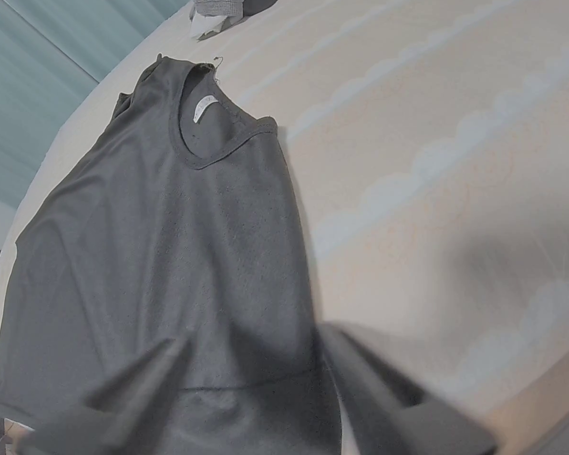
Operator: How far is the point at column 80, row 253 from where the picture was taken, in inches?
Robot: 8.2 in
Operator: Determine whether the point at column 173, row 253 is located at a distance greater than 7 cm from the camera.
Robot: Yes
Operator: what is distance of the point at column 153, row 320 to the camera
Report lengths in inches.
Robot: 5.1 in
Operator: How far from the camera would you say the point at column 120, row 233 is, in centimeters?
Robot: 18.8 cm
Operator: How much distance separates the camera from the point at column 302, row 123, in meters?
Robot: 0.152 m
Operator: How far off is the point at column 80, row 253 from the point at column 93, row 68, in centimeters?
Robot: 164.1 cm
